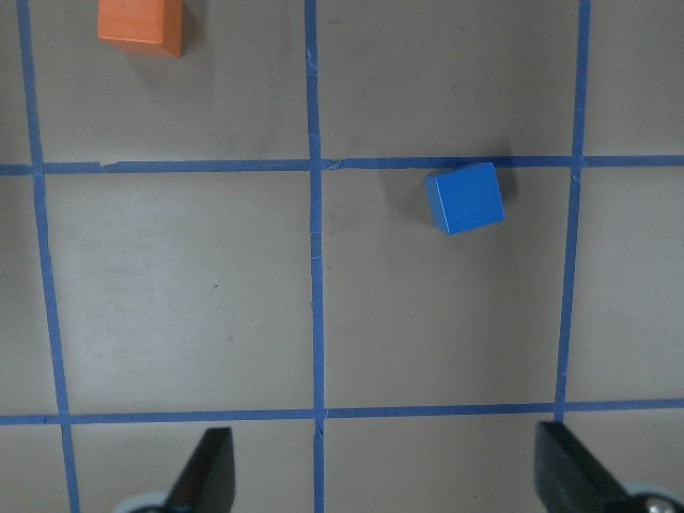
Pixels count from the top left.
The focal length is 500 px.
**Before grasping the blue block at pixel x=464, y=195, should you move the gripper right?**
Yep

**Up or down from the gripper's aim in the wrist cam: how far to the blue block at pixel x=464, y=195, in inches? No need to be exact. Say it as you would aloud.**
Up three inches

**Along the tool's pointing axis, how far past the tip is the blue block at pixel x=464, y=195, in inches? No need to be exact. Say it as you would aloud.**
Ten inches

